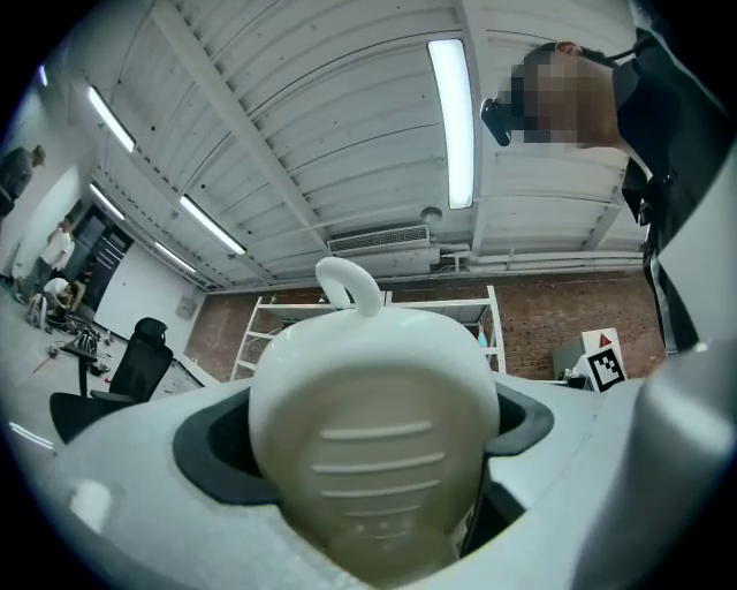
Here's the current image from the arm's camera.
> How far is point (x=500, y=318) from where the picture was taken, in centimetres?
172.1 centimetres from the camera.
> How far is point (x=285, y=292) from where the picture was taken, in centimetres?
310.6 centimetres from the camera.
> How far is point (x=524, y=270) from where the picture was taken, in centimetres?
166.8 centimetres from the camera.
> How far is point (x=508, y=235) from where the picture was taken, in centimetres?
177.3 centimetres from the camera.
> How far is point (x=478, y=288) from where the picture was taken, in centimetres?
198.6 centimetres from the camera.
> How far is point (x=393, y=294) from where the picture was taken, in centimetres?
234.1 centimetres from the camera.
